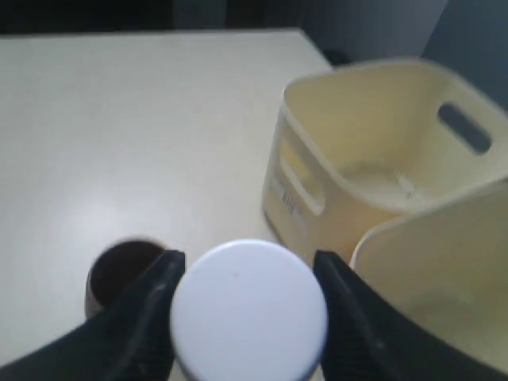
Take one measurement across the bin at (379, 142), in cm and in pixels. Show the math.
Physical span ≈ 27.6 cm
Opposite edges: (263, 202), (475, 88)
Apparent span = √((475 - 263)² + (202 - 88)²) = 241 px
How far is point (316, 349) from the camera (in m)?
0.069
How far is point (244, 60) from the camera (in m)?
0.712
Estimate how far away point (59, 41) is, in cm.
65.4
